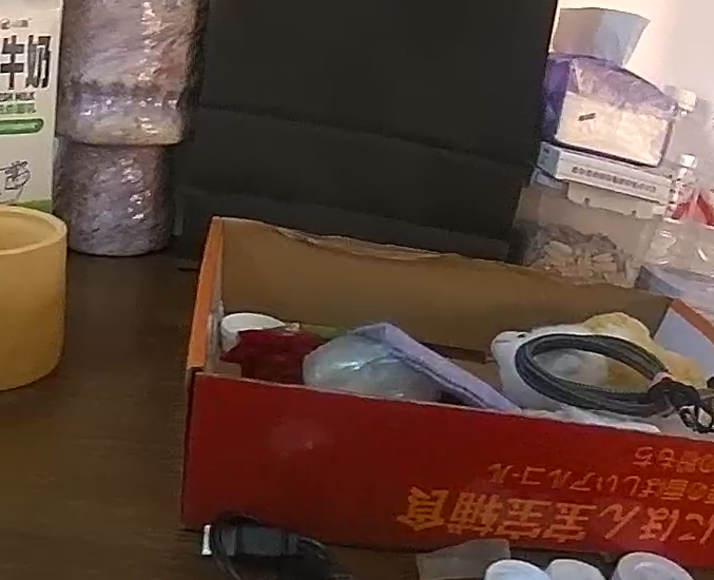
distance between the surface at (668,8) and the black adapter at pixel (264,553) = 26 in.
the surface at (176,530)–the surface at (709,119) distance = 25 in.
farther from viewpoint the surface at (499,20) vs the black adapter at pixel (264,553) = The surface at (499,20).
camera range to the surface at (668,8) = 27 in.
